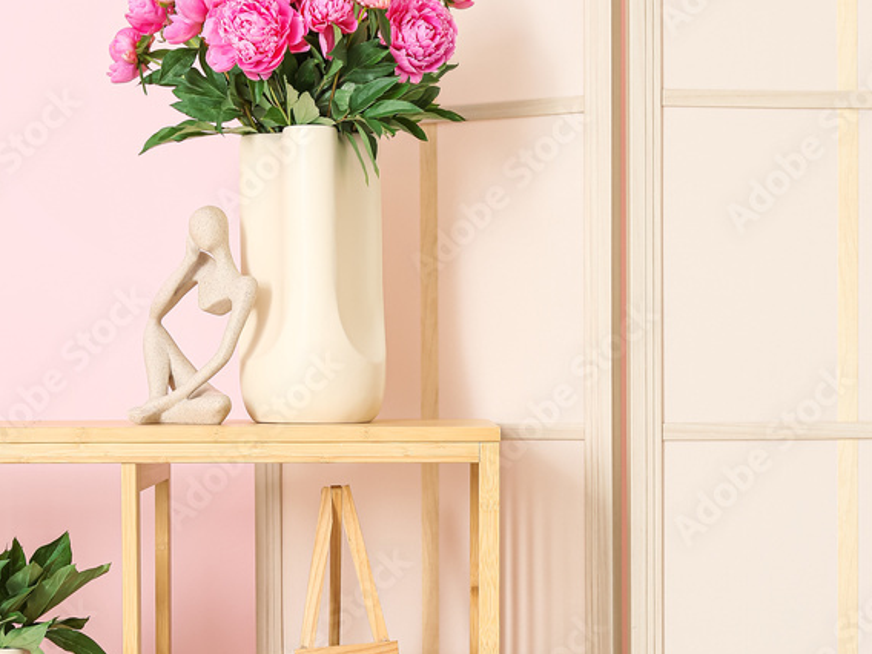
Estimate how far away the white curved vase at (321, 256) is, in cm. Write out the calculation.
Endpoints: (312, 125), (312, 423)
True size ≈ 38.8 cm
Apparent size = 423 - 125 = 298 px
Focal length ≈ 1370 px
Distance from the camera = focal length * true size / apparent size = 1370 * 38.8 / 298 = 178.4 cm
